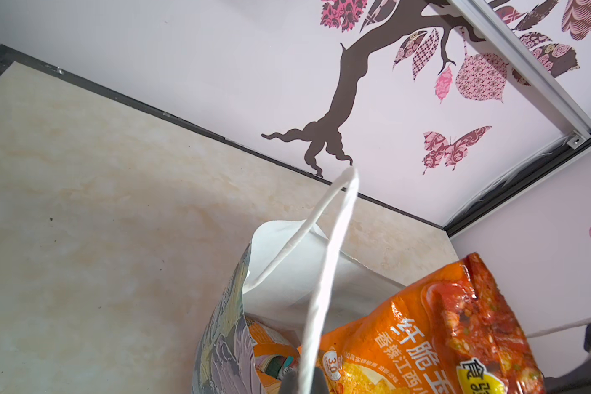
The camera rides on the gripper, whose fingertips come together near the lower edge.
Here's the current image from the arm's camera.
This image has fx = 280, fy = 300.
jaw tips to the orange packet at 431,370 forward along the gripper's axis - 2 inches
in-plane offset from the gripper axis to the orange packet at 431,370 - right by 3 inches, then down by 2 inches
